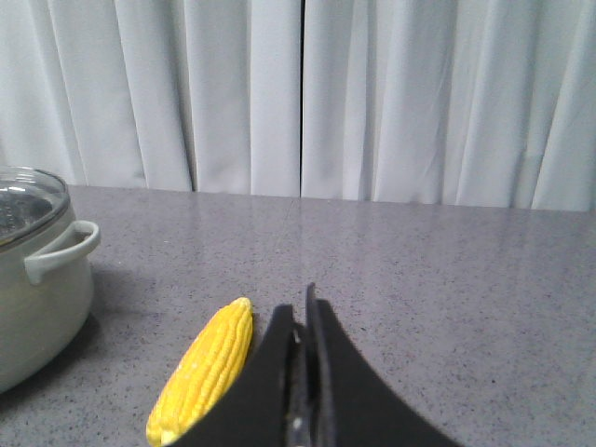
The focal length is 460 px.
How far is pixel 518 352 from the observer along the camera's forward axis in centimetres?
44.1

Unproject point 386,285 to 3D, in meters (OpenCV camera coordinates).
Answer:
(0.108, 0.086, 0.546)

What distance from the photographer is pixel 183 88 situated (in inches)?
30.88

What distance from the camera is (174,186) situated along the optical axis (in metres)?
0.838

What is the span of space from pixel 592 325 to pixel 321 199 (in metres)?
0.435

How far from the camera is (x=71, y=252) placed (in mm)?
370

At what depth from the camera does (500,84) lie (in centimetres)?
69.3

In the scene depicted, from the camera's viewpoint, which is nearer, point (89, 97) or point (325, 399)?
point (325, 399)

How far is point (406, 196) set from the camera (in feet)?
2.567

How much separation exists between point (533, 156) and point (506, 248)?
19.4 cm

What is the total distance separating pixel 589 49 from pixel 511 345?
46.9 cm

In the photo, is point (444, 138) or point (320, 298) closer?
point (320, 298)

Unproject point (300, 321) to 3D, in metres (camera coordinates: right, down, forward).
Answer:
(0.001, 0.024, 0.101)

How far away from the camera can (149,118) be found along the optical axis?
2.591 feet

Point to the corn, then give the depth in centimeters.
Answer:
(207, 368), 35.6 centimeters

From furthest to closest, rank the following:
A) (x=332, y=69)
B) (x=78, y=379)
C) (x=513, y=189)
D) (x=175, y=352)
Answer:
(x=513, y=189), (x=332, y=69), (x=175, y=352), (x=78, y=379)

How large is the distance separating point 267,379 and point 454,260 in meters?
0.567

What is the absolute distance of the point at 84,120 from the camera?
81.2 cm
